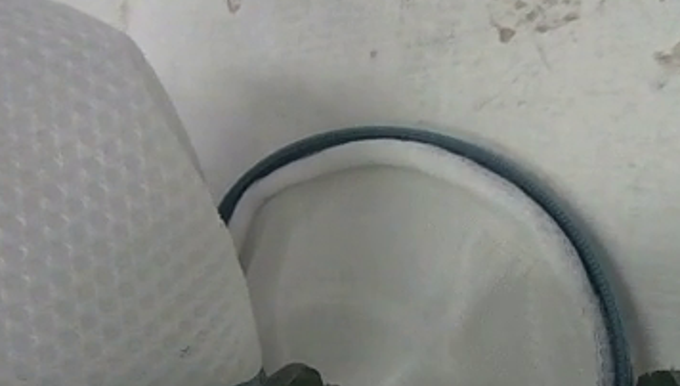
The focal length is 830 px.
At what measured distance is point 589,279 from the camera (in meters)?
0.152

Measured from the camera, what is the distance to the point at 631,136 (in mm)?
149

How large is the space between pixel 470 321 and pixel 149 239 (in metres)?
0.065

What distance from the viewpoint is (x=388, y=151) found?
0.622ft

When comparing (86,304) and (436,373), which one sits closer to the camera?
(86,304)

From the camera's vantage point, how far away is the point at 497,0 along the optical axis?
174 millimetres

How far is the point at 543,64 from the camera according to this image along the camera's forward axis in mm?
164

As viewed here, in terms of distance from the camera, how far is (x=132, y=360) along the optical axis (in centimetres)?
14.6

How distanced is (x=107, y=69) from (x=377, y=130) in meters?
0.061

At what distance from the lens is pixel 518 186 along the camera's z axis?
0.166 meters

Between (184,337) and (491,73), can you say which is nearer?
(184,337)

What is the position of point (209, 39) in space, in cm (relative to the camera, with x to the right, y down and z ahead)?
(-3.5, -4.3, 25.1)

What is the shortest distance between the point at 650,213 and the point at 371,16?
0.286 feet

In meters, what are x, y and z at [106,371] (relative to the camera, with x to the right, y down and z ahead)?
(-0.038, 0.030, 0.143)

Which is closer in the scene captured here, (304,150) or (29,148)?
(29,148)

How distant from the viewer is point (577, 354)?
15.1 cm

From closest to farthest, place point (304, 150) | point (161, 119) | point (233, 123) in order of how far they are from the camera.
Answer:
point (161, 119), point (304, 150), point (233, 123)

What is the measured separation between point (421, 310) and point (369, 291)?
1.6 centimetres

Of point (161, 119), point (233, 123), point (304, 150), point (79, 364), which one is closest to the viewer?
point (79, 364)

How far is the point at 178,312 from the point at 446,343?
0.056 metres

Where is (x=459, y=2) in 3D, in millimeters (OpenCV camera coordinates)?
(26, -41, 182)

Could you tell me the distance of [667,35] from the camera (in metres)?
0.144

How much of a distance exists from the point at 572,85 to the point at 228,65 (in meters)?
0.114
